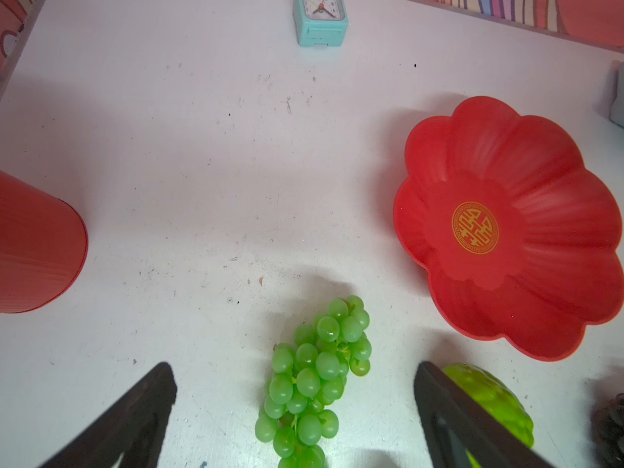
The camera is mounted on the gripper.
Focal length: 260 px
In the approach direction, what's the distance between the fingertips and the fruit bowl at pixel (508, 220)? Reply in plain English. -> Depth-wise, along the approach, the fruit bowl at pixel (508, 220) lies in front of the fingers by 22.8 cm.
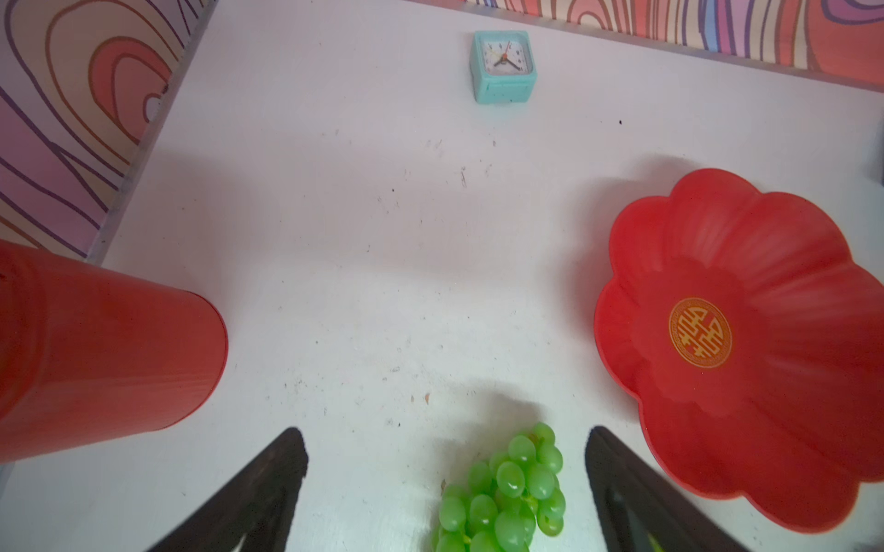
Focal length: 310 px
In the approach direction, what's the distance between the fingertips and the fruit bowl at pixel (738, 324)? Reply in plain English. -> Depth-wise, along the approach, the fruit bowl at pixel (738, 324) lies in front of the fingers by 17.6 cm.
